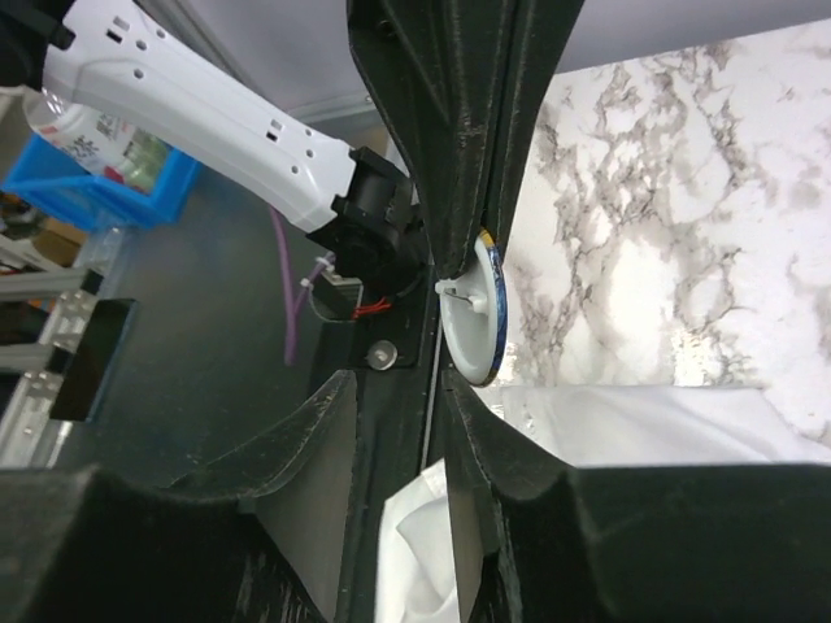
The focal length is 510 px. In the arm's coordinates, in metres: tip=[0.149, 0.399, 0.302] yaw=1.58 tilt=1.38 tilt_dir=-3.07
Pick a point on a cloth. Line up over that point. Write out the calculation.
Cloth: pixel (592, 427)
Spot straight below the gripper: (534, 506)
Error right in the image ~ 0.052 m
Error up in the image ~ 0.018 m
Image right, in the arm's axes = (cos(yaw), sin(yaw)) = (cos(1.58), sin(1.58)) = (-0.009, 1.000)
Image up, in the arm's axes = (-sin(yaw), cos(yaw)) = (-1.000, -0.009)
Move = error right * image right + error up * image up = 0.052 * (-0.009, 1.000) + 0.018 * (-1.000, -0.009) = (-0.018, 0.052) m
New position = tip + move = (0.149, 0.399) + (-0.018, 0.052) = (0.131, 0.451) m
Length of the move = sqrt((-0.018)**2 + 0.052**2) = 0.055 m
Already lined up (within 0.02 m)? 0.055 >= 0.02, so no
